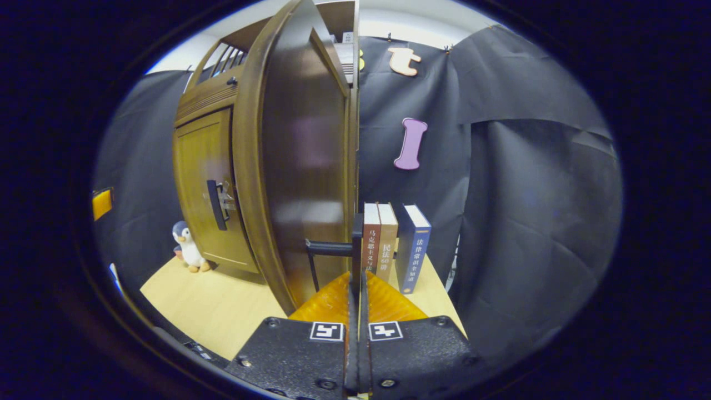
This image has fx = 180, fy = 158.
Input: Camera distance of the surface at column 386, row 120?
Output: 34.3 inches.
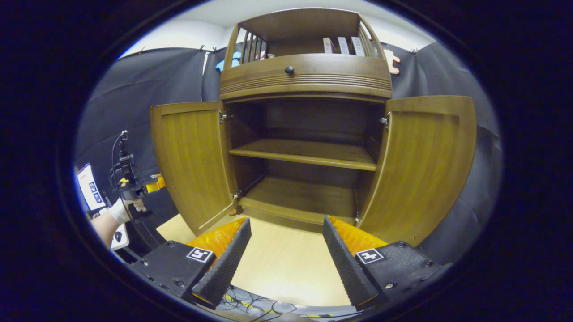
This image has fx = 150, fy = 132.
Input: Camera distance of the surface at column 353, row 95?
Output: 10.0 inches.
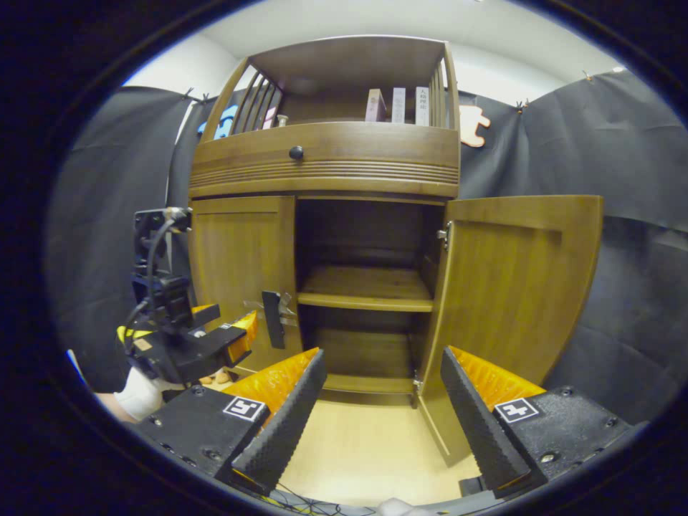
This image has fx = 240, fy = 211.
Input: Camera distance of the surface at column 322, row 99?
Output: 28.3 inches.
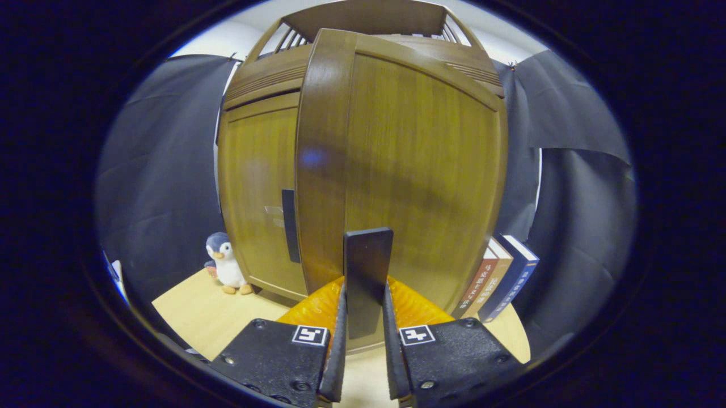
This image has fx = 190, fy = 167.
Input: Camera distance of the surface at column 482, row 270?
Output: 13.5 inches.
